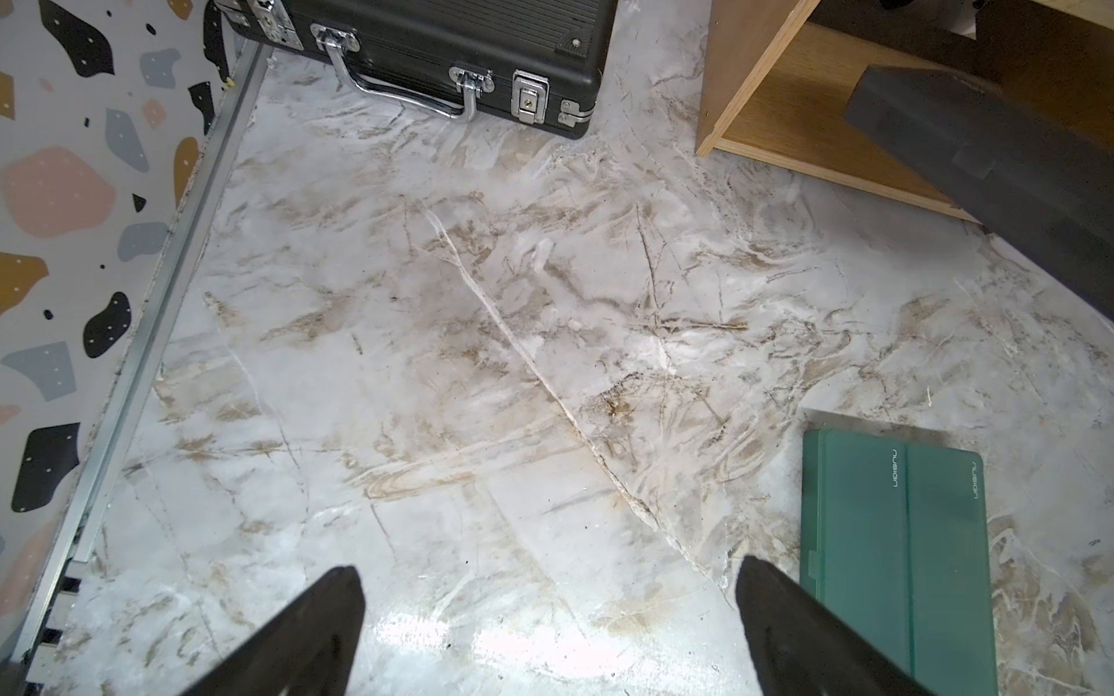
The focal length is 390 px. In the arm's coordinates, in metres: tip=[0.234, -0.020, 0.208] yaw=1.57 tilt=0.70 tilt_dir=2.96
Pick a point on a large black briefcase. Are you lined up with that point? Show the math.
Large black briefcase: pixel (508, 59)
Going straight down, the gripper lands at: (510, 496)
Gap right in the picture ≈ -0.009 m
Gap up in the picture ≈ 0.288 m
Picture right, in the arm's axes = (cos(yaw), sin(yaw)) = (cos(1.57), sin(1.57)) = (0.001, 1.000)
Picture up, in the arm's axes = (-sin(yaw), cos(yaw)) = (-1.000, 0.001)
Move = gap right × picture right + gap up × picture up = -0.009 × (0.001, 1.000) + 0.288 × (-1.000, 0.001) = (-0.288, -0.009) m
Target = tip + move = (0.234, -0.020) + (-0.288, -0.009) = (-0.054, -0.029) m
Length of the move = √((-0.288)² + (-0.009)²) = 0.288 m
Lined up (within 0.02 m)? 0.288 ≥ 0.02, so no
